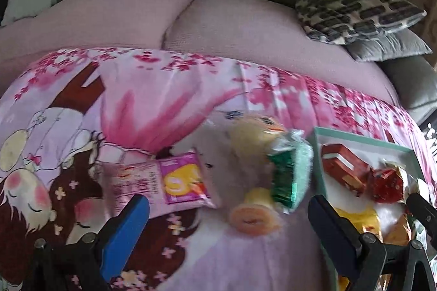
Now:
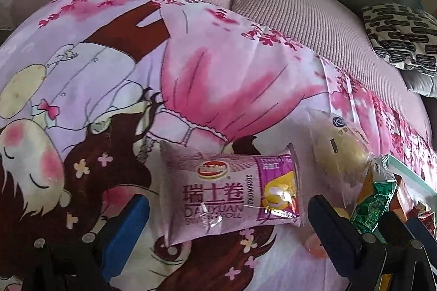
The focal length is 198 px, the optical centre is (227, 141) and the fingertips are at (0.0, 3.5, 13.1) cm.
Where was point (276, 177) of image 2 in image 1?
[173, 169]
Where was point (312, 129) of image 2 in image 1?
[222, 127]
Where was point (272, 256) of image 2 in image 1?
[199, 236]
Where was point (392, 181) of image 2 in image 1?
[286, 149]
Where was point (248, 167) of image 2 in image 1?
[151, 166]
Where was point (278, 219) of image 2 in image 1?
[186, 202]
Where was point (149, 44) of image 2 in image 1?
[91, 99]
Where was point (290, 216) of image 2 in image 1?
[198, 198]
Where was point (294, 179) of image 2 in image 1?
[196, 169]
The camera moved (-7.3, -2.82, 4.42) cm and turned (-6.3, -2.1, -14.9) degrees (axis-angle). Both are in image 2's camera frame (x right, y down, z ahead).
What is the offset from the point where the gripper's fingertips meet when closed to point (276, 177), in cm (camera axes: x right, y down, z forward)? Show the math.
Match in image 1: (173, 169)
Lens distortion: small
Without the rotation = (173, 169) rotated by (6.3, 2.1, 14.9) degrees = (178, 134)
Parallax in x = 178 - 276 = -98 px
Pixels from centre = 178 - 227 = -49 px
Depth = (focal length * move right - pixels from centre * move ahead) / parallax = (198 * (-7.3) - (-49) * 4.42) / (-98) = (-1445.4 - (-216.58)) / (-98) = -1228.82 / (-98) = 12.5 cm
Right of the camera = (x - centre x) * depth / focal length = (276 - 227) * 12.5 / 198 = 3.1 cm
Down from the camera = (y - centre y) * depth / focal length = (177 - 141) * 12.5 / 198 = 2.3 cm
From the fingertips = (right, down, depth) - fingertips = (3.1, 2.3, 12.5) - (0.0, 3.5, 13.1) = (3.1, -1.2, -0.6) cm
Would the fingertips close on that exact spot? maybe
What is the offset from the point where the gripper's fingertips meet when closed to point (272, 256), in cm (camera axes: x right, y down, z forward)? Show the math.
Match in image 1: (199, 236)
Lens distortion: too large to triangulate
Estimated depth ~ 13.2 cm
Right of the camera ~ 3.5 cm
Down from the camera ~ 8.9 cm
From the fingertips = (right, down, depth) - fingertips = (3.5, 8.9, 13.2) - (0.0, 3.5, 13.1) = (3.5, 5.4, 0.1) cm
Would the fingertips close on that exact spot? no
